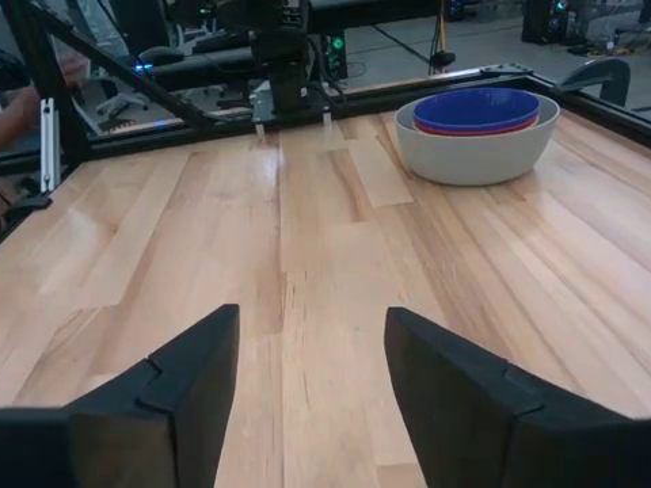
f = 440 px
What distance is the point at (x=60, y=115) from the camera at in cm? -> I'd say 64.6 cm.
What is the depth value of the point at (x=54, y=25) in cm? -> Approximately 58.3 cm.
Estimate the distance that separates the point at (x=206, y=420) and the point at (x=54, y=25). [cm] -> Approximately 71.3 cm.
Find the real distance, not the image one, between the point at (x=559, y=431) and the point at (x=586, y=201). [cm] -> Around 42.0 cm.
